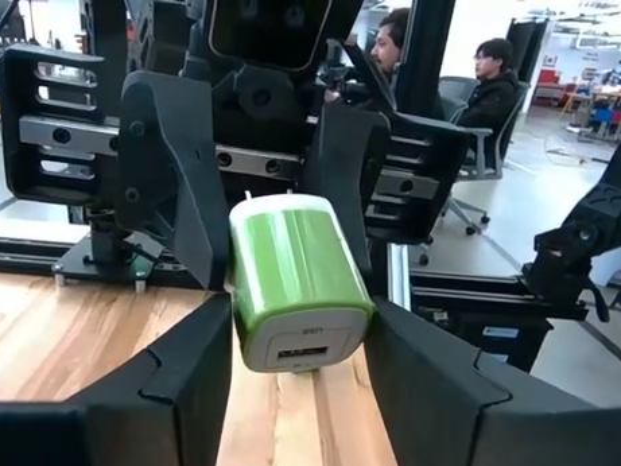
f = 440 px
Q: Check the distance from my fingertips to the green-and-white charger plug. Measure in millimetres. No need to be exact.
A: Approx. 20mm
